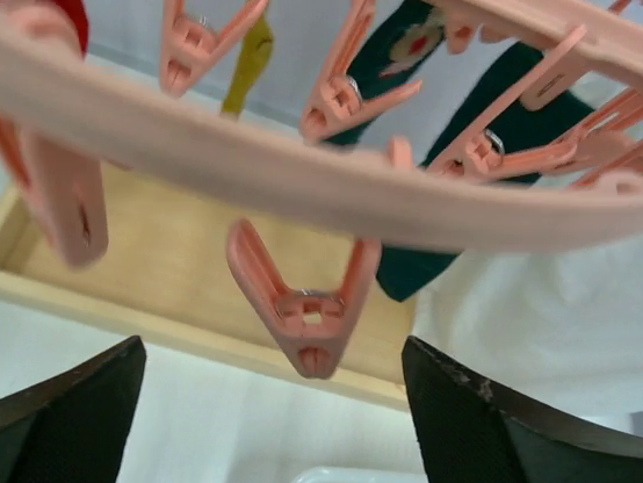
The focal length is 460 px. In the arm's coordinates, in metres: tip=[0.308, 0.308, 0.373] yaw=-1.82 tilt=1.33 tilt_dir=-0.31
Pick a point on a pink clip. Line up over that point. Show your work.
Pink clip: pixel (194, 47)
Spot straight below the gripper: (192, 448)
Offset right in the picture ≈ -0.038 m
Offset up in the picture ≈ 0.168 m
Picture right, in the arm's axes = (cos(yaw), sin(yaw)) = (cos(-1.82), sin(-1.82)) = (-0.247, -0.969)
Picture up, in the arm's axes = (-sin(yaw), cos(yaw)) = (0.969, -0.247)
Move = offset right × picture right + offset up × picture up = -0.038 × (-0.247, -0.969) + 0.168 × (0.969, -0.247) = (0.172, -0.005) m
New position = tip + move = (0.308, 0.308) + (0.172, -0.005) = (0.480, 0.303) m
Distance to move = √(0.172² + (-0.005)²) = 0.172 m
Lined up to begin with (within 0.02 m)? 0.172 ≥ 0.02, so no
